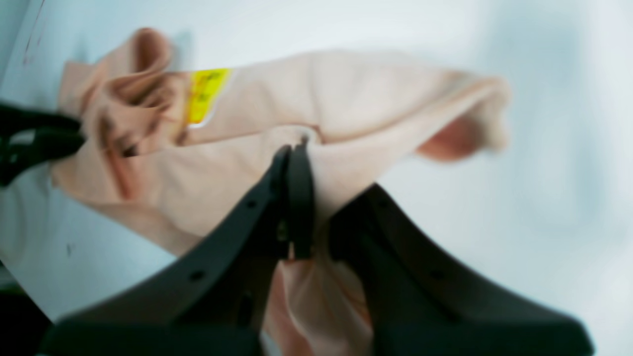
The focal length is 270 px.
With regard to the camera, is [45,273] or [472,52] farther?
[45,273]

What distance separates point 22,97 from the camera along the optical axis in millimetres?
487

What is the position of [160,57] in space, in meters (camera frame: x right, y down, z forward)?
(-0.168, -0.130, 0.289)

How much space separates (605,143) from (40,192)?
606 millimetres

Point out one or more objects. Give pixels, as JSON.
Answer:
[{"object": "t-shirt", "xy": [370, 99]}]

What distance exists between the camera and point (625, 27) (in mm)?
134

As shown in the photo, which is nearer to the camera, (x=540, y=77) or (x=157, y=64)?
(x=540, y=77)

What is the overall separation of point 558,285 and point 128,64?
1.312 feet

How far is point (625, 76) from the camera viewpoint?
0.133 m

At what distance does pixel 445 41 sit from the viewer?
17.3 centimetres

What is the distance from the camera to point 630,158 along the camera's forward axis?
0.426ft

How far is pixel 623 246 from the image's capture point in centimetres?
12.8

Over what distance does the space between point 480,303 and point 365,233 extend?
34mm

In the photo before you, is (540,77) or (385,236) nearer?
(385,236)

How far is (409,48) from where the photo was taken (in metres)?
0.183

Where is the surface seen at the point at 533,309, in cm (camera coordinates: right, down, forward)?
(3.9, 2.4, 4.8)

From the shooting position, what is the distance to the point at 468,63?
0.166m

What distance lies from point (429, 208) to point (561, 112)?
8.5cm
